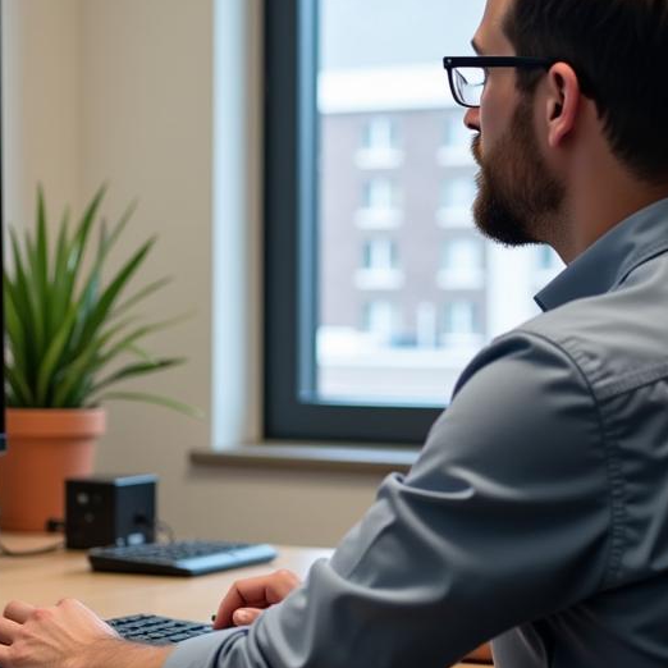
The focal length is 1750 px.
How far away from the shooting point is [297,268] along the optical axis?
3.31m

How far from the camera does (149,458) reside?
10.7 ft

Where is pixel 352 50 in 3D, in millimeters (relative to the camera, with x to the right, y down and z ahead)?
(36, -549, 3393)

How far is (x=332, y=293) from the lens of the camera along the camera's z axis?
11.5ft

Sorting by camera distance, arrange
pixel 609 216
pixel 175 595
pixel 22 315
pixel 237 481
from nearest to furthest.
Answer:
pixel 609 216, pixel 175 595, pixel 22 315, pixel 237 481

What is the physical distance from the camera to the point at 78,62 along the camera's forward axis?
10.9 ft

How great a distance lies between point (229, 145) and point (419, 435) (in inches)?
25.3

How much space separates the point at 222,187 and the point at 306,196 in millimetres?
188

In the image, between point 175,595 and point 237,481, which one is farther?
point 237,481

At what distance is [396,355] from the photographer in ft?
11.6

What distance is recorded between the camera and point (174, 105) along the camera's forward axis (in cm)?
323

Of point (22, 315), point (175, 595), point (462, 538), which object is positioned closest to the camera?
point (462, 538)

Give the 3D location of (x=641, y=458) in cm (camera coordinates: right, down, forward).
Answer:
(20, 8, 115)

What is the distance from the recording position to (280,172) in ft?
10.9

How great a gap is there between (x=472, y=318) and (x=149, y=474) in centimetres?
69

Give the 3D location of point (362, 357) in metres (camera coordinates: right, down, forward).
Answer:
(0.06, 0.05, 3.52)

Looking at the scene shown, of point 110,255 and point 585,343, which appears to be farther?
point 110,255

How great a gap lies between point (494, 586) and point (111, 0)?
233cm

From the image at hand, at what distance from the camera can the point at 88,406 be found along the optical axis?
2.74 metres

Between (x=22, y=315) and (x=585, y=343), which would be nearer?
(x=585, y=343)

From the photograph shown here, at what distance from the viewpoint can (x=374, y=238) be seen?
371 cm

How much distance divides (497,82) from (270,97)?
1962mm

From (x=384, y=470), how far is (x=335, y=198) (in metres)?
0.84
